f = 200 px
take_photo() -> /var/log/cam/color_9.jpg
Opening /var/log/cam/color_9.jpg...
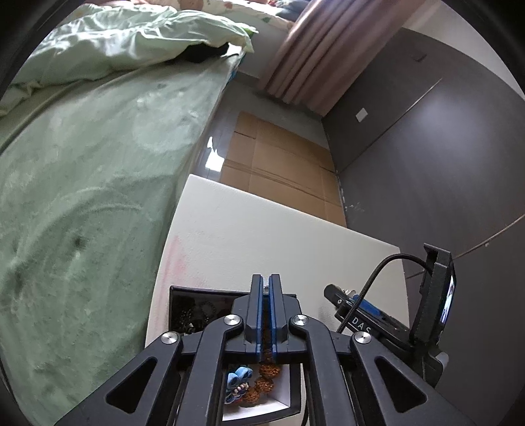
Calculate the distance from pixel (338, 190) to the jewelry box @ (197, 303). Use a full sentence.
The distance from pixel (338, 190) to the jewelry box @ (197, 303) is 44.4 inches.
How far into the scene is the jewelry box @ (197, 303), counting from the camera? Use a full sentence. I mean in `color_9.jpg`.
In camera coordinates, the jewelry box @ (197, 303) has a depth of 5.4 inches.
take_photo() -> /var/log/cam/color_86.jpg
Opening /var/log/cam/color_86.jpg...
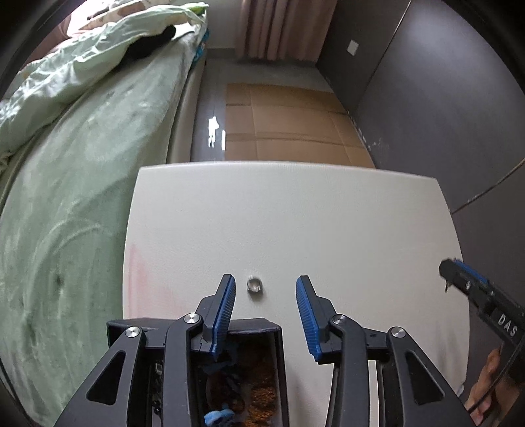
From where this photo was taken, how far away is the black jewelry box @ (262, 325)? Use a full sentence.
The estimated depth of the black jewelry box @ (262, 325) from the camera is 3.9 inches.
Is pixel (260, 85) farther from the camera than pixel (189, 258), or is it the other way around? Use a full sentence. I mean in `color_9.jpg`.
From the camera's viewpoint, the farther of pixel (260, 85) and pixel (189, 258) is pixel (260, 85).
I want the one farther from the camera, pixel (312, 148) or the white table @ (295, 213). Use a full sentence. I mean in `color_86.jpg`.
Of pixel (312, 148) and the white table @ (295, 213), the more distant from the viewpoint is pixel (312, 148).
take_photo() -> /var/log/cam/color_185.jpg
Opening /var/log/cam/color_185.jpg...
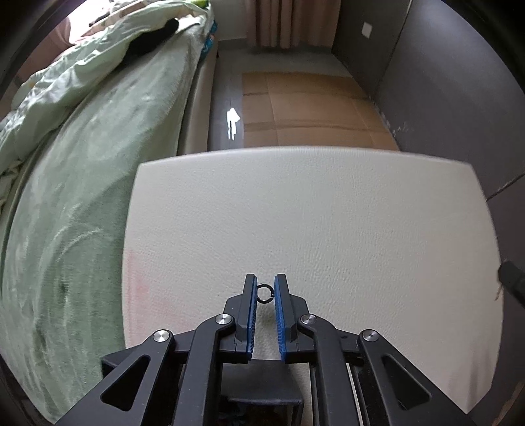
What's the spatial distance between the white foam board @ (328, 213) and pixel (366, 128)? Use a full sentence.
From the white foam board @ (328, 213) to pixel (366, 128) it is 33.1 inches.
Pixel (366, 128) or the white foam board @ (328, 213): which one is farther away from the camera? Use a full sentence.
Of pixel (366, 128) and the white foam board @ (328, 213), the more distant from the viewpoint is pixel (366, 128).
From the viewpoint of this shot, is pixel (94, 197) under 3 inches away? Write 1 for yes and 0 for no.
0
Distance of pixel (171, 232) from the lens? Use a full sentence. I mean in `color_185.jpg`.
Pixel (171, 232) lies at roughly 5.7 inches from the camera.
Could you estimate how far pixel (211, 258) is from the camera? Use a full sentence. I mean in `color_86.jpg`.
Pixel (211, 258) lies at roughly 6.4 inches from the camera.
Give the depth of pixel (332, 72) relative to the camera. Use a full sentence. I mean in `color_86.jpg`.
The camera depth at pixel (332, 72) is 38.1 inches.
